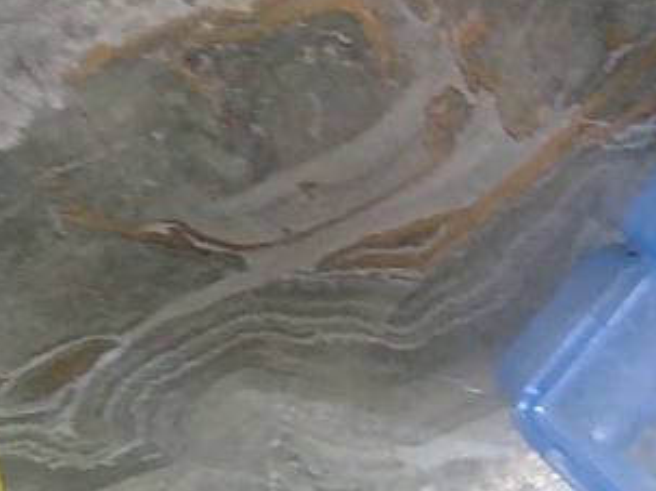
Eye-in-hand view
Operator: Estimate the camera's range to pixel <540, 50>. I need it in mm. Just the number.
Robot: 121
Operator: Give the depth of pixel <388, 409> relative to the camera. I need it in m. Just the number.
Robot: 0.130
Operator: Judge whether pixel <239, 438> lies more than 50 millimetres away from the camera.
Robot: yep
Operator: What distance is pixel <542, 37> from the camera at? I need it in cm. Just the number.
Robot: 12.0
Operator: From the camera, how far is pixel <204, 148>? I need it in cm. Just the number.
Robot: 12.1
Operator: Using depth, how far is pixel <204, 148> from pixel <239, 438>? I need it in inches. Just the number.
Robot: 1.7
